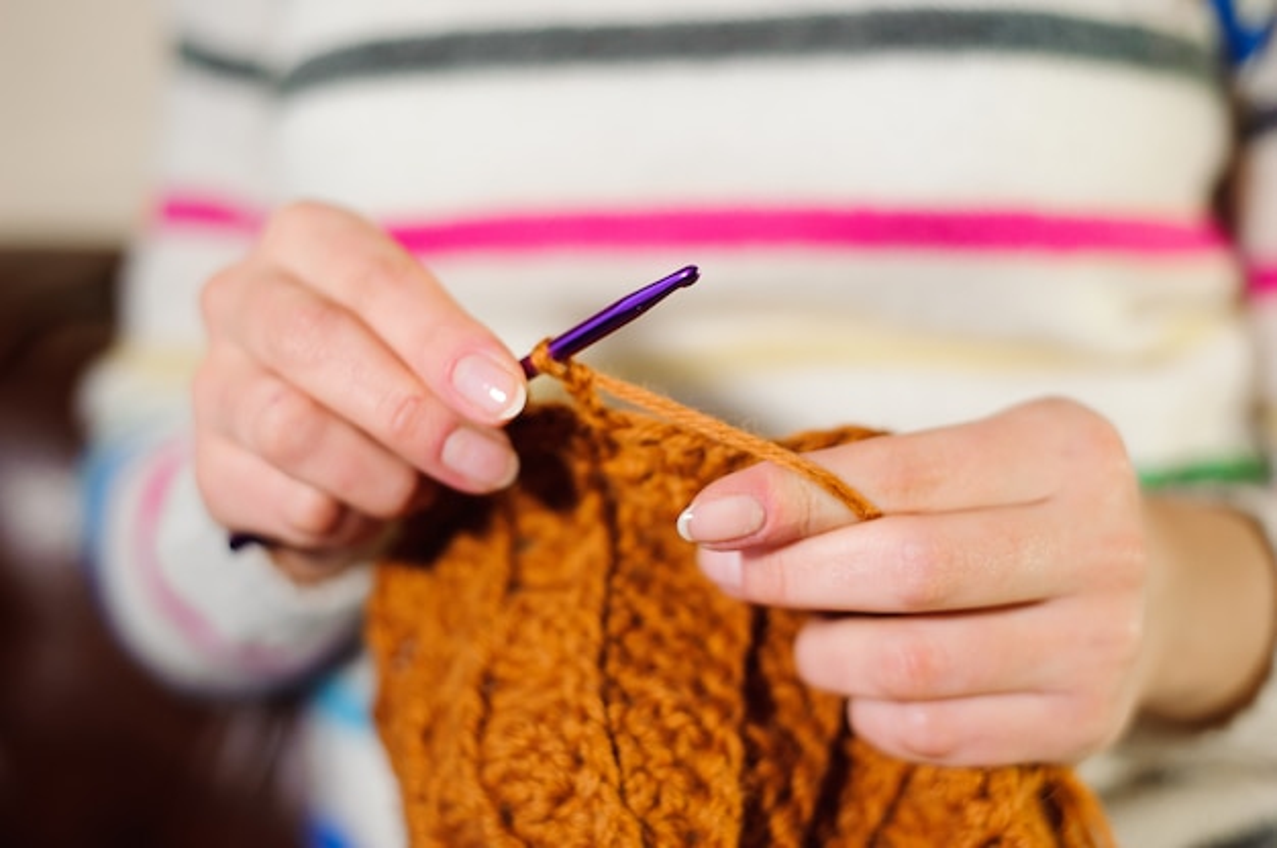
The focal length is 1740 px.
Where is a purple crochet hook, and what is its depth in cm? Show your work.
Location: (570, 343)
Edge pixels: (231, 547), (696, 270)
Span in the image = √((696 − 231)² + (547 − 270)²) = 541 px
Actual span ≈ 12.5 cm
Distance = focal length × actual span ÷ span in the image = 1740 × 12.5 ÷ 541 = 40.2 cm
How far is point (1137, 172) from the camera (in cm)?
56.2
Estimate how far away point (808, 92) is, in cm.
54.5
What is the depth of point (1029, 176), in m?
0.549
